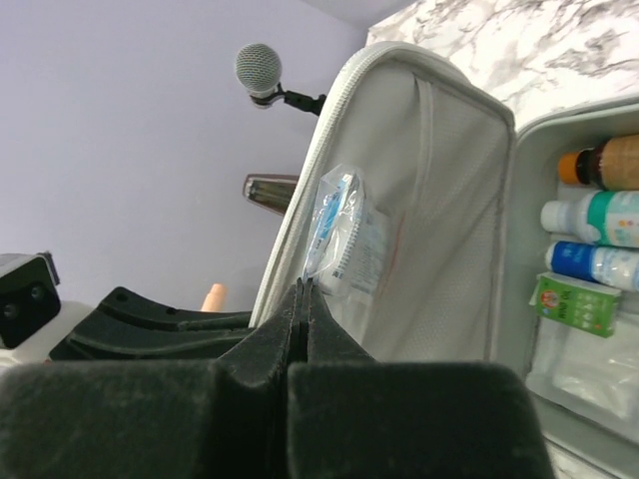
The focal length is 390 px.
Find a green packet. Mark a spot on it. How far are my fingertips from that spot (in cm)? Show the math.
Where the fingertips would meet: at (306, 293), depth ≈ 14.9 cm
Green packet: at (582, 304), depth ≈ 31.5 cm
Forward = object depth - fingertip depth = 31.5 - 14.9 = 16.6 cm
Right of the fingertips ≈ 21.8 cm
Down from the fingertips ≈ 3.2 cm
Total distance = √(forward² + right² + down²) = √(16.6² + 21.8² + 3.2²) = 27.6 cm
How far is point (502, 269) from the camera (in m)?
0.334
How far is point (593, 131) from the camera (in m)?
0.310
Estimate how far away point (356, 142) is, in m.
0.194
